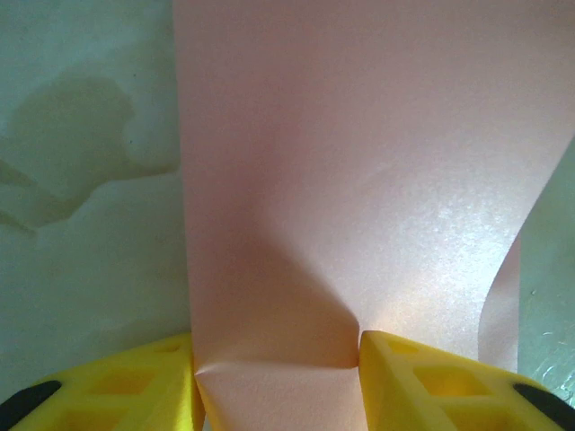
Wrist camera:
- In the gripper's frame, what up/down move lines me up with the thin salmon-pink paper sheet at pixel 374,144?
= up by 4.9 cm
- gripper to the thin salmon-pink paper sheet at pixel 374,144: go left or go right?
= right
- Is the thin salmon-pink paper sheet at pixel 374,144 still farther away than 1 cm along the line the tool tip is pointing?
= yes
